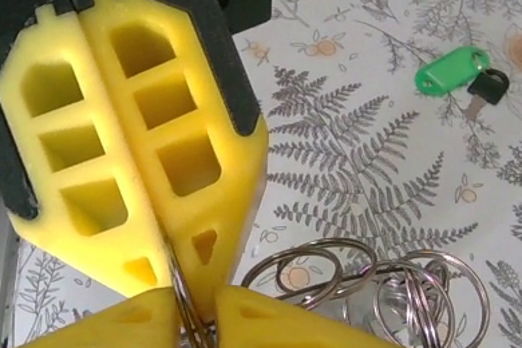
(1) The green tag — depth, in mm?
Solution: 312
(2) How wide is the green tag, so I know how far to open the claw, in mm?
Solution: 22
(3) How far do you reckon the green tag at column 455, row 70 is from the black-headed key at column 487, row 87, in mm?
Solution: 20
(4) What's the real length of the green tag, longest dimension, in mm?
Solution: 48
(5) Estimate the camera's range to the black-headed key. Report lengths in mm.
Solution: 303
